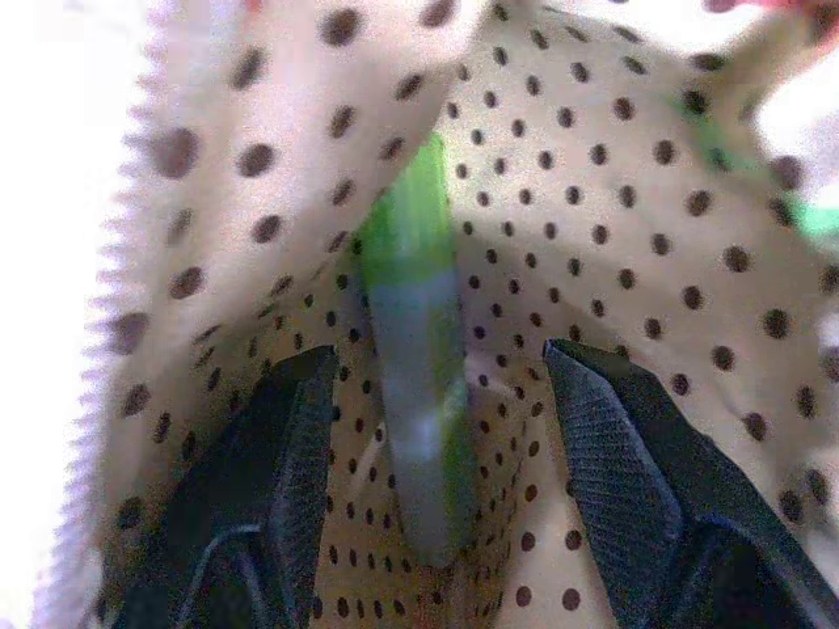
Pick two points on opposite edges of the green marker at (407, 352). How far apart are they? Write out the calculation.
True span ≈ 2.3 cm
Opposite edges: (378, 356), (462, 347)
Span in the image = √((462 - 378)² + (356 - 347)²) = 84 px
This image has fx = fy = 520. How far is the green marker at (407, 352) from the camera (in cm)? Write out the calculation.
Depth = focal length · true span / span in the image = 520 · 2.3 / 84 = 14.2 cm
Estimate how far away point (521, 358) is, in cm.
13.3
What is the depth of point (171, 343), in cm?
6.1
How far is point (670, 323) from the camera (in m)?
0.092
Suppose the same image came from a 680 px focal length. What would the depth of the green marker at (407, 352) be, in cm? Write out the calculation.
Depth = focal length · true span / span in the image = 680 · 2.3 / 84 = 18.6 cm
